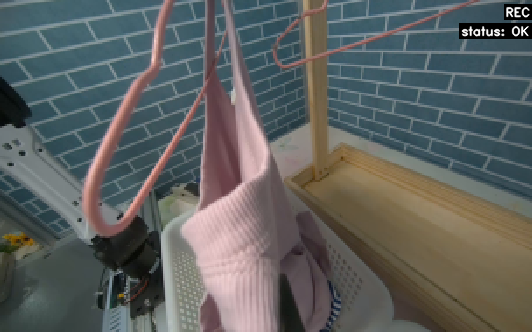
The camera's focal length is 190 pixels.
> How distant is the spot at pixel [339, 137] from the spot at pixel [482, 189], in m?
0.402
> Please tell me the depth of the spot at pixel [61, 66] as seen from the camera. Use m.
0.477
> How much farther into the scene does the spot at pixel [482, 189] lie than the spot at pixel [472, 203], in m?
0.075
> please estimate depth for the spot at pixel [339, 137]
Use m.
0.737
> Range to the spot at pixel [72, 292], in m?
0.443
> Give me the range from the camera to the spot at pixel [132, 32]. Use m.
0.518
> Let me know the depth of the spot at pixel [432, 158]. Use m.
0.577
